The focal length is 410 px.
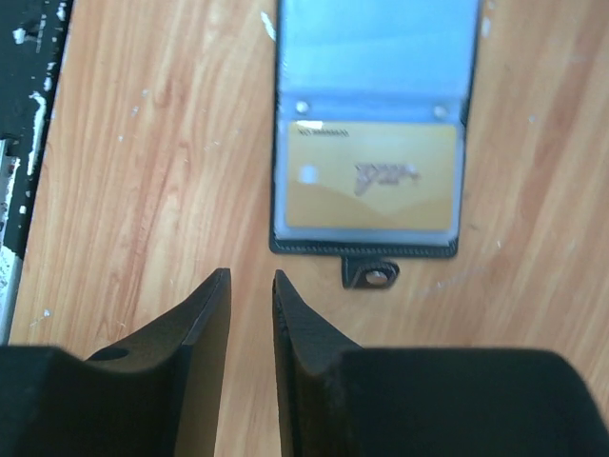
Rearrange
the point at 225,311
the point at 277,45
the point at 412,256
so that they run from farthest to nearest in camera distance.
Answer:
the point at 412,256, the point at 277,45, the point at 225,311

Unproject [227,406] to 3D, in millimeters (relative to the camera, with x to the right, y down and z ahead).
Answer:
(-46, 106, 242)

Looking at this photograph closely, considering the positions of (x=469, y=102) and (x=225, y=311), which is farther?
(x=469, y=102)

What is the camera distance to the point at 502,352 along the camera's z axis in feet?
0.116

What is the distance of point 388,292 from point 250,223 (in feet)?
0.288

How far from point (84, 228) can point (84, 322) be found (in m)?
0.056

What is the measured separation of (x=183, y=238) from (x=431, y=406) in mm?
208

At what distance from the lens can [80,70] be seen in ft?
0.677

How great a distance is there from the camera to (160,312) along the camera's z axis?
230mm

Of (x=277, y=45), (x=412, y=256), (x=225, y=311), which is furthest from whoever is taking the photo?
(x=412, y=256)

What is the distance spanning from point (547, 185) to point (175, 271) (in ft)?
0.695

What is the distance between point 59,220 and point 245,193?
0.106 metres

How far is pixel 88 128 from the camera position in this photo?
0.693ft

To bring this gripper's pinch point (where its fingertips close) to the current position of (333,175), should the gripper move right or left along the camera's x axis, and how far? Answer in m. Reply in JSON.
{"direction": "right", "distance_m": 0.035}

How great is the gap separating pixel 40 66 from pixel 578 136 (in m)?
0.292

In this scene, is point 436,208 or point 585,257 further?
point 585,257

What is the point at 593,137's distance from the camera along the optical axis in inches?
9.24

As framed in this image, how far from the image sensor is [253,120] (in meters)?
0.218

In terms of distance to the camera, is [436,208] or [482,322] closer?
[436,208]

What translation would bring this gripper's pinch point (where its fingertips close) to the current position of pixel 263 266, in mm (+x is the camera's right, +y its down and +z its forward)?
(-3, 3, 83)

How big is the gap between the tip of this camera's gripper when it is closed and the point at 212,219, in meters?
0.086

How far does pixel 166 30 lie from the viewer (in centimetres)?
20.7

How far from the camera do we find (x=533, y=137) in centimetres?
23.2

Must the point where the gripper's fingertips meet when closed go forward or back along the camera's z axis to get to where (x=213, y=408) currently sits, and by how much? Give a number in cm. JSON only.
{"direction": "back", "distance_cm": 4.1}

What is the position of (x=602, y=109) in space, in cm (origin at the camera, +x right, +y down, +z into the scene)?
(15.8, -6.4, 23.3)

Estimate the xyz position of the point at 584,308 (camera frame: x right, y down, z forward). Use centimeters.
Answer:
(16.0, 4.6, 24.9)

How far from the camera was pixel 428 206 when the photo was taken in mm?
218
